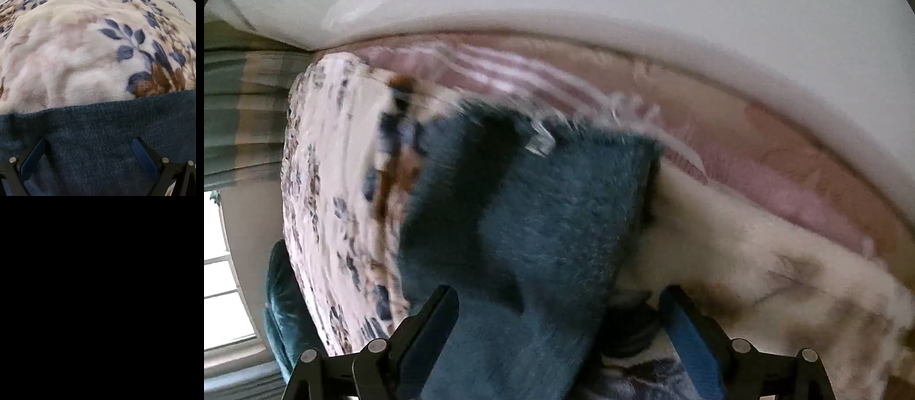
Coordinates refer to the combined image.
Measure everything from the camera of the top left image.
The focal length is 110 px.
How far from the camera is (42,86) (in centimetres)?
10.8

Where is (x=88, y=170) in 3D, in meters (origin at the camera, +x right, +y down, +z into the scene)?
(-0.010, 0.085, 0.099)

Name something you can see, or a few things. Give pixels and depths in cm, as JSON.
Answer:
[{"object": "floral fleece blanket", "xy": [61, 58], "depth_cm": 11.5}]

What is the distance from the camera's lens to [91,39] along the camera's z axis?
0.406 ft

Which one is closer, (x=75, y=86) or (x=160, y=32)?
(x=75, y=86)

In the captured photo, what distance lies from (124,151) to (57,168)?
83 millimetres

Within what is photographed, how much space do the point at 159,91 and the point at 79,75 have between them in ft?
0.381

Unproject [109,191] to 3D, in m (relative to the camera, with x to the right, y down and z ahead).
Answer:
(0.019, 0.123, 0.096)

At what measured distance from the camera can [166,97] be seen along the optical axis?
125mm

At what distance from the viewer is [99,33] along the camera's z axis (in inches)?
4.99

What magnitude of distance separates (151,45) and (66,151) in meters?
0.198

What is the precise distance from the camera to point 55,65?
11.3cm

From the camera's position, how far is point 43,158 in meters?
0.095

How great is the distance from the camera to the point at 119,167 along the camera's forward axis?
104 mm

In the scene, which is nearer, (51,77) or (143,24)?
(51,77)

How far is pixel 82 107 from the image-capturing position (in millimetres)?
110

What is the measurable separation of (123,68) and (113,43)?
0.039 meters
